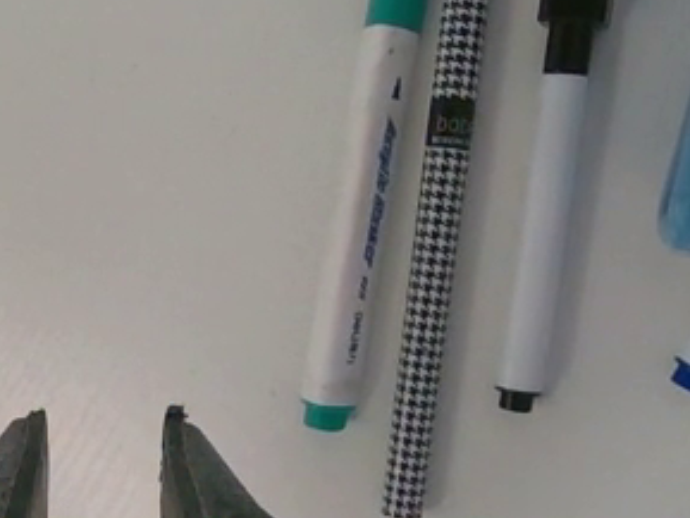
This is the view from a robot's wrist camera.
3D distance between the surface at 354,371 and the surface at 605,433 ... 2 inches
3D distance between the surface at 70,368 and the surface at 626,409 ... 5 inches
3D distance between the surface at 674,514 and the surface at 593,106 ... 3 inches
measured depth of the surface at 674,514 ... 9 inches
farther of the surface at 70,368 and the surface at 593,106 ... The surface at 70,368
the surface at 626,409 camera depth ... 9 inches
